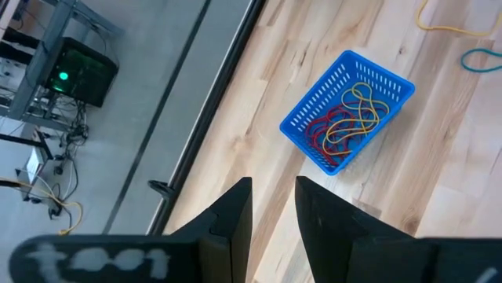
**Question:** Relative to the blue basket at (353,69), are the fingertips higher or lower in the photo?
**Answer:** lower

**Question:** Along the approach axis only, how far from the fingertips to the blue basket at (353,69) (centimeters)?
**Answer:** about 30.8 cm

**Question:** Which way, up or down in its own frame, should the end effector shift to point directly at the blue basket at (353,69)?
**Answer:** up

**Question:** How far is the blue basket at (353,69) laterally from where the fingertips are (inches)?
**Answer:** right: 5.6 in

